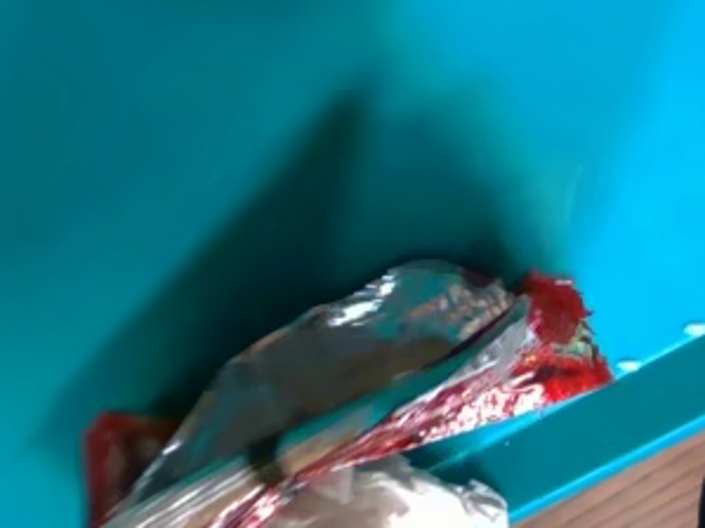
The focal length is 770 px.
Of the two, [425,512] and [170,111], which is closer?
[170,111]

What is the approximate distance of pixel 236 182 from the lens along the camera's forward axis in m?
0.173

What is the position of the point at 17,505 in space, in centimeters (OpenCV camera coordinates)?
(-9.6, 6.9, 22.2)

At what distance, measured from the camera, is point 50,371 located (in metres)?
0.197

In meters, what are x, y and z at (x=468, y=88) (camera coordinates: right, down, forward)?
(0.025, -0.038, 0.165)

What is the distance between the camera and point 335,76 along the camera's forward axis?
0.529 ft

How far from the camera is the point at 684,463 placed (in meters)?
0.239

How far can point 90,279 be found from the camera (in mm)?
183

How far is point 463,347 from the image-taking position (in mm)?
171

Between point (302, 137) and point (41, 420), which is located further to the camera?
point (41, 420)

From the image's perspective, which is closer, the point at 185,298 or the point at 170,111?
the point at 170,111

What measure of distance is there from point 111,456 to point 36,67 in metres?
0.102

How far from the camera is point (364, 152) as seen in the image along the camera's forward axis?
0.171 meters

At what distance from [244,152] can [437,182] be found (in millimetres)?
45

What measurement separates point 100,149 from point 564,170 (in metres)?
0.105

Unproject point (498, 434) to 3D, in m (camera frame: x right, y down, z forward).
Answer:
(0.041, 0.048, 0.221)

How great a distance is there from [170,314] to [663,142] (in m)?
0.125

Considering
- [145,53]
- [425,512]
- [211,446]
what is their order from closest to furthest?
[145,53]
[211,446]
[425,512]

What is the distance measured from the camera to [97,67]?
0.512 ft

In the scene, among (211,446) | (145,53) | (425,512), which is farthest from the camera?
(425,512)

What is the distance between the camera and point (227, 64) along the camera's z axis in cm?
15.8

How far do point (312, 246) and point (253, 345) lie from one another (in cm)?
2.8
